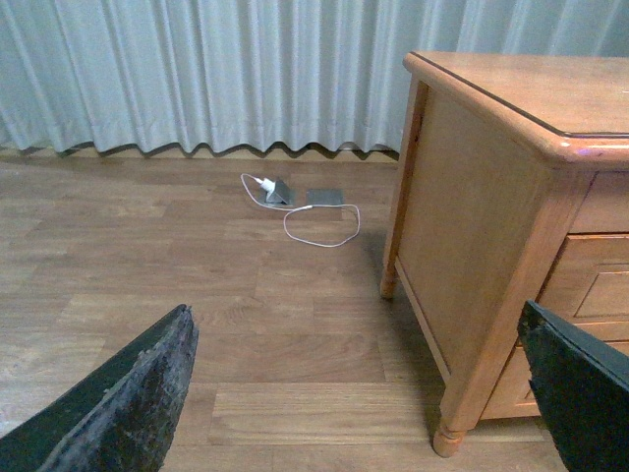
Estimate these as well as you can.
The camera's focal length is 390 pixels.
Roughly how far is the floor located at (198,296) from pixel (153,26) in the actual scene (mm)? approximately 1000 mm
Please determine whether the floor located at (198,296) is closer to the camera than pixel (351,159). yes
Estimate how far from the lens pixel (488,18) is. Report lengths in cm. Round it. approximately 136 cm
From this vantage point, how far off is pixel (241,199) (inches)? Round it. approximately 53 in
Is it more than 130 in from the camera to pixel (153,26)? no
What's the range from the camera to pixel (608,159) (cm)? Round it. approximately 30 cm
